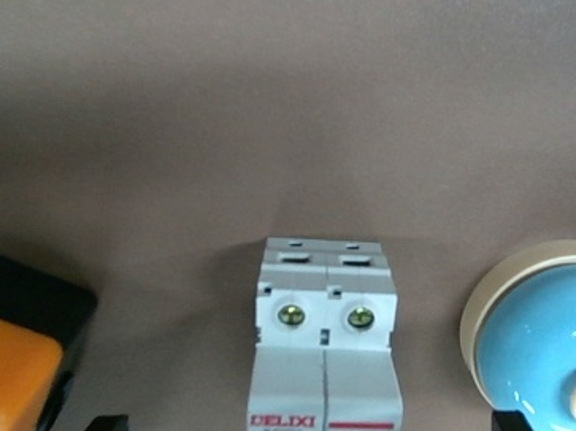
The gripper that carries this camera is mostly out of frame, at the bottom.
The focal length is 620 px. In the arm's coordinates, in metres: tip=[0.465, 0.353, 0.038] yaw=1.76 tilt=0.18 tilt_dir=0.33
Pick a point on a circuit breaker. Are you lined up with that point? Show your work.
Circuit breaker: pixel (324, 427)
Going straight down, the gripper lands at: (310, 423)
Gap right in the picture ≈ 0.005 m
Gap up in the picture ≈ 0.015 m
Picture right, in the arm's axes = (cos(yaw), sin(yaw)) = (cos(1.76), sin(1.76)) = (-0.188, 0.982)
Picture up, in the arm's axes = (-sin(yaw), cos(yaw)) = (-0.982, -0.188)
Move = gap right × picture right + gap up × picture up = 0.005 × (-0.188, 0.982) + 0.015 × (-0.982, -0.188) = (-0.016, 0.002) m
New position = tip + move = (0.465, 0.353) + (-0.016, 0.002) = (0.449, 0.355) m
Distance to move = √((-0.016)² + 0.002²) = 0.016 m
Lined up (within 0.02 m)? 0.016 < 0.02, so yes
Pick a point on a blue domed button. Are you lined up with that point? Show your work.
Blue domed button: pixel (570, 347)
Going straight down, the gripper lands at: (310, 423)
Gap right in the picture ≈ 0.072 m
Gap up in the picture ≈ 0.016 m
Picture right, in the arm's axes = (cos(yaw), sin(yaw)) = (cos(1.76), sin(1.76)) = (-0.188, 0.982)
Picture up, in the arm's axes = (-sin(yaw), cos(yaw)) = (-0.982, -0.188)
Move = gap right × picture right + gap up × picture up = 0.072 × (-0.188, 0.982) + 0.016 × (-0.982, -0.188) = (-0.029, 0.068) m
New position = tip + move = (0.465, 0.353) + (-0.029, 0.068) = (0.436, 0.421) m
Distance to move = √((-0.029)² + 0.068²) = 0.074 m
Lined up (within 0.02 m)? 0.074 ≥ 0.02, so no
